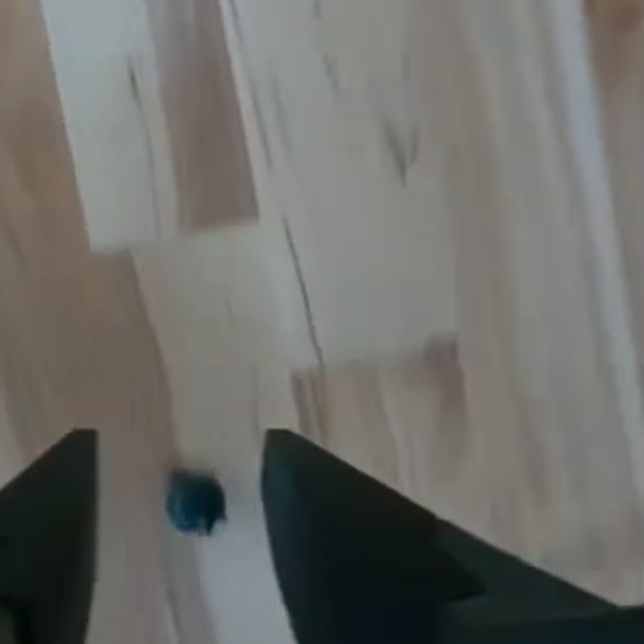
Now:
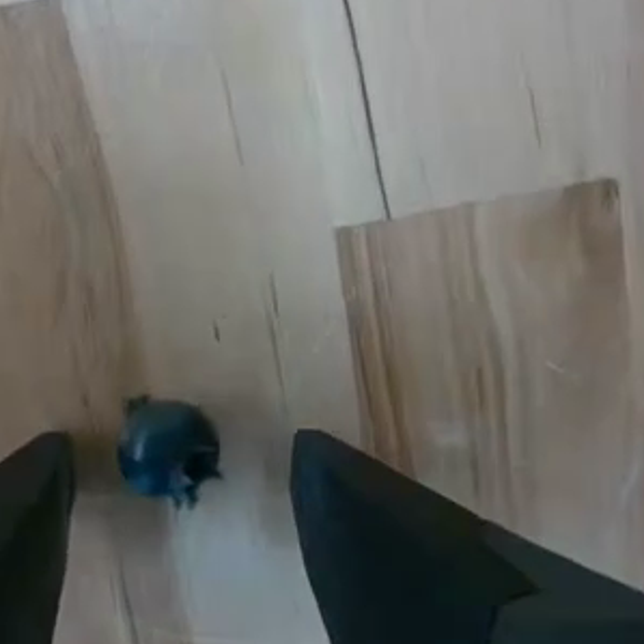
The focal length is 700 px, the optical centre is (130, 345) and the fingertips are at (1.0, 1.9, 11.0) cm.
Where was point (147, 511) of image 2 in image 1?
[182, 538]
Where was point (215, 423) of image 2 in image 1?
[223, 489]
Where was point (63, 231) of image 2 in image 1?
[133, 376]
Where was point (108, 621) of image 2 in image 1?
[159, 608]
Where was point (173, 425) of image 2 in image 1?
[198, 490]
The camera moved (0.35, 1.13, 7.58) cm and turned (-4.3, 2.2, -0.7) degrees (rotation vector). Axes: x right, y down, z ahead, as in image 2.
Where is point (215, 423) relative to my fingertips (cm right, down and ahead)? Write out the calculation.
In image 1: (223, 489)
Lens distortion: small
With the camera's turn undone = (223, 489) rotated by (4.3, -2.2, 0.7) degrees = (193, 435)
Disparity in x = 193 − 215 = -22 px
Pixels from centre = 193 − 130 = 63 px
Depth = (focal length × move right − pixels from centre × move ahead) ÷ disparity = (700 × 0.35 − 63 × 7.58) ÷ (-22) = (245 − 477.54) ÷ (-22) = -232.54 ÷ (-22) = 10.6 cm
Right of the camera = (x − centre x) × depth ÷ focal length = (215 − 130) × 10.6 ÷ 700 = 1.3 cm
Down from the camera = (y − centre y) × depth ÷ focal length = (423 − 345) × 10.6 ÷ 700 = 1.2 cm
Offset = (right, down, depth) − fingertips = (1.3, 1.2, 10.6) − (1.0, 1.9, 11.0) = (0.3, -0.7, -0.4) cm
Would closing now pinch that exact spot? yes
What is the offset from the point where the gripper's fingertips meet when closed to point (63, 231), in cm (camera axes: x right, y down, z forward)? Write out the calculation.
In image 1: (133, 376)
Lens distortion: small
With the camera's turn undone = (133, 376) rotated by (4.3, -2.2, 0.7) degrees = (106, 323)
Disparity in y = 323 − 231 = 92 px
Pixels from centre = 323 − 345 = -22 px
Depth = (focal length × move down − pixels from centre × move ahead) ÷ disparity = (700 × 1.13 − (-22) × 7.58) ÷ 92 = (791 − (-166.76)) ÷ 92 = 957.76 ÷ 92 = 10.4 cm
Right of the camera = (x − centre x) × depth ÷ focal length = (63 − 130) × 10.4 ÷ 700 = -1.0 cm
Down from the camera = (y − centre y) × depth ÷ focal length = (231 − 345) × 10.4 ÷ 700 = -1.7 cm
Offset = (right, down, depth) − fingertips = (-1.0, -1.7, 10.4) − (1.0, 1.9, 11.0) = (-2.0, -3.6, -0.6) cm
Would closing now pinch that exact spot? no
